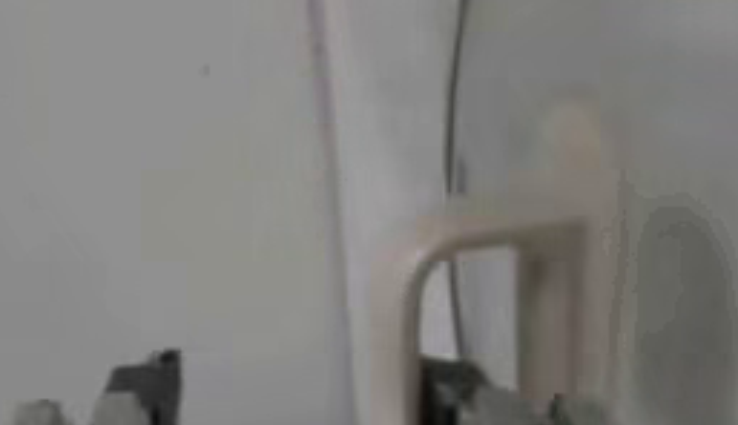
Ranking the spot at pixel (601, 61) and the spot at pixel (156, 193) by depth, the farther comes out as the spot at pixel (156, 193).
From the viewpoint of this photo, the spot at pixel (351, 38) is 485 mm away.
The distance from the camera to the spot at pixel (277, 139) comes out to 561 mm.
